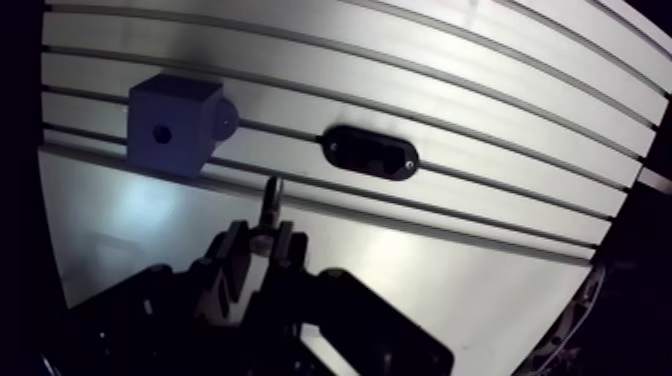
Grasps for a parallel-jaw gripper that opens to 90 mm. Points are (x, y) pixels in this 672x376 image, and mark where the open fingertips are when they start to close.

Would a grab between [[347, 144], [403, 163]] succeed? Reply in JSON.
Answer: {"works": false, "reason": "slips"}

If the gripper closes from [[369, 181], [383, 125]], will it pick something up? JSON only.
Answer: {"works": true}

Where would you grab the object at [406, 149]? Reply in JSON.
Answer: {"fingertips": [[363, 179], [377, 125]]}

